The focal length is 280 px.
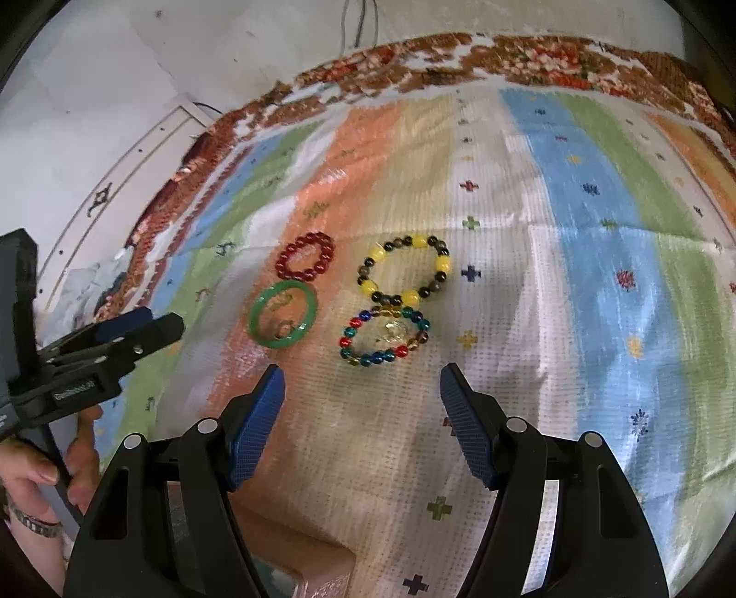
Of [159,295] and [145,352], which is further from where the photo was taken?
[159,295]

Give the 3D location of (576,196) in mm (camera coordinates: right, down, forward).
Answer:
(212, -106, 214)

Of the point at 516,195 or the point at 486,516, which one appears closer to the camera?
the point at 486,516

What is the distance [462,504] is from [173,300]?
44.4 cm

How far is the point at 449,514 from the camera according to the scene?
5.06 inches

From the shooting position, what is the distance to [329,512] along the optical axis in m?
0.153

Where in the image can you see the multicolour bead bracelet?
[385,338]

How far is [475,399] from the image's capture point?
87mm

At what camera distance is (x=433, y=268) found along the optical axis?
0.234m

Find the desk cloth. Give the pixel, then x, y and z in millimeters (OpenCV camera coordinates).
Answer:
[575,276], at (166, -19, 180)

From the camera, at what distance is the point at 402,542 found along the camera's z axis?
0.127 meters

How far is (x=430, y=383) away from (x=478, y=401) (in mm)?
103

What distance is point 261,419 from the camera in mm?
87

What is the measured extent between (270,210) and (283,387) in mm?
340

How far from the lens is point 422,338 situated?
0.203m

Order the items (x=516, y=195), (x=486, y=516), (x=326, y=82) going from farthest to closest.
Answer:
1. (x=326, y=82)
2. (x=516, y=195)
3. (x=486, y=516)

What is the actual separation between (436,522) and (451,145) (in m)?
0.402

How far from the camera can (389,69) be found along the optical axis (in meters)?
0.582

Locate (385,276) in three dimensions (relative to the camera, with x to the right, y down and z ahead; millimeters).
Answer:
(16, -22, 248)
